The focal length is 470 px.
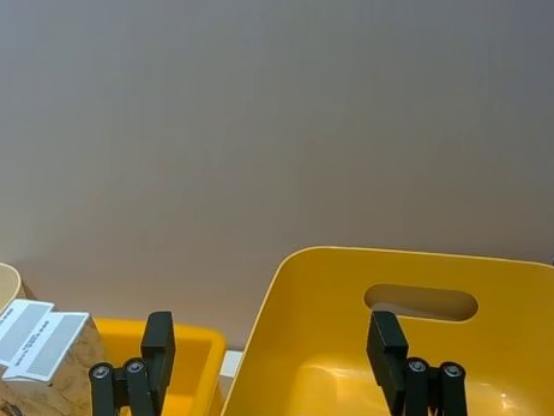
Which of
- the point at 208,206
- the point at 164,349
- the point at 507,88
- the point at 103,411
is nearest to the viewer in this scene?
the point at 103,411

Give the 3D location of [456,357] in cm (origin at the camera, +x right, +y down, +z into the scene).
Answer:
(13.9, 11.7, 37.0)

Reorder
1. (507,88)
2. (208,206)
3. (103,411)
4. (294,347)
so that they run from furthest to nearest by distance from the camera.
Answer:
(294,347) > (208,206) > (507,88) > (103,411)

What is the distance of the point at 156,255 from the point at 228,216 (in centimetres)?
7.9

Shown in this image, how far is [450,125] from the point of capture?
0.293m

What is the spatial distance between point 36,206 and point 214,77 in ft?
0.650

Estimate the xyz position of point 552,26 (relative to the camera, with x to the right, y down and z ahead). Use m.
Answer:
(0.143, -0.094, 0.259)

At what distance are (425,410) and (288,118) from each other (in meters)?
0.211

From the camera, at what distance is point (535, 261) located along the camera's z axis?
13.00 inches

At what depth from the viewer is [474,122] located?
29.0 cm

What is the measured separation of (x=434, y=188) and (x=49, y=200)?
0.972ft

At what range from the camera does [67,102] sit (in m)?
0.327

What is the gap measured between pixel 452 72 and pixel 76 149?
261 mm

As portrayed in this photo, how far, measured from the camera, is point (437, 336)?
365 millimetres

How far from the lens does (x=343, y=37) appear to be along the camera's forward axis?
0.278 m

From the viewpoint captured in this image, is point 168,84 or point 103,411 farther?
point 168,84

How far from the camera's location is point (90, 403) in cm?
30.8

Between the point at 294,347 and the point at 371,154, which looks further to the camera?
the point at 294,347

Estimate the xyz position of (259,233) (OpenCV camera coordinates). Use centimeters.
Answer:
(-1.4, 1.9, 35.7)

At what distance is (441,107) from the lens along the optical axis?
28.9 centimetres

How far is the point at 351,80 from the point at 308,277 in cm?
14.8

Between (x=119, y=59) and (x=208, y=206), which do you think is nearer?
(x=119, y=59)

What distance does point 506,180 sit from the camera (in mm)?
305
